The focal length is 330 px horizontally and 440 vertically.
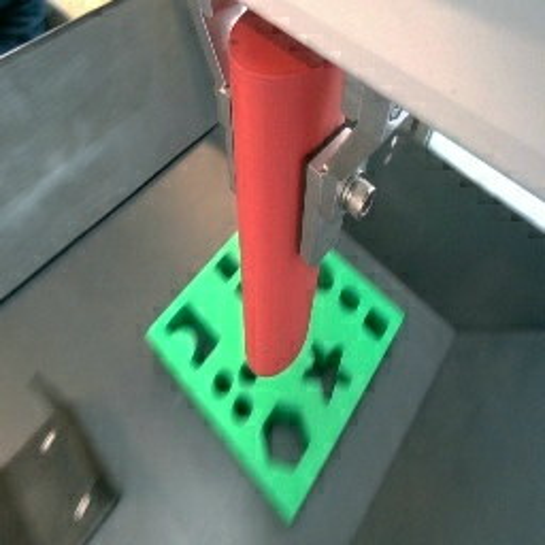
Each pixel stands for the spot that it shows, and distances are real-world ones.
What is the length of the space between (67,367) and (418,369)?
467 millimetres

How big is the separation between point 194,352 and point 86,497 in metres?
0.167

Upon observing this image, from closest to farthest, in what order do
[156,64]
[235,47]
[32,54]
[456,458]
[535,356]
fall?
1. [235,47]
2. [456,458]
3. [535,356]
4. [32,54]
5. [156,64]

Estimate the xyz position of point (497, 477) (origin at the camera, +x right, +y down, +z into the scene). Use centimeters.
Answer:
(21.8, 14.5, 31.0)

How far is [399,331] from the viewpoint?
46.5 cm

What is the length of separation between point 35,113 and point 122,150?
12.3cm

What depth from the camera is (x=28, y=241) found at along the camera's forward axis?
48.7 centimetres

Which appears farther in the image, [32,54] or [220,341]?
[32,54]

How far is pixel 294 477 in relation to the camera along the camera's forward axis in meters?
0.339

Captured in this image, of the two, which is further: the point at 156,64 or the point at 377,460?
the point at 156,64

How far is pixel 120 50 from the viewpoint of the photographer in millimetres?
543

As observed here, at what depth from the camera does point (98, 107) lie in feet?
1.738

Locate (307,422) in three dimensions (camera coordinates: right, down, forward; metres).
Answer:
(0.045, 0.123, 0.363)

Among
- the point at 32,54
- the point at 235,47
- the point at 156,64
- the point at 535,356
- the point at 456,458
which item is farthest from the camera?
the point at 156,64

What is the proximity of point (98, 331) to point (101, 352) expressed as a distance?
0.084 ft

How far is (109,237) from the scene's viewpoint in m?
0.528

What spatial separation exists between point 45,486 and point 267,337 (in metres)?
0.344

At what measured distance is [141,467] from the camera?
38.7cm

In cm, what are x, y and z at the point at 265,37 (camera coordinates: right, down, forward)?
(0.0, -6.1, 11.5)

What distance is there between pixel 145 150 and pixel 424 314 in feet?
1.614

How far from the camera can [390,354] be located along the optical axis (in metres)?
0.450

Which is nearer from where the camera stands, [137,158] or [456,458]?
[456,458]

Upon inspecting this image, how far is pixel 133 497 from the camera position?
37.4cm
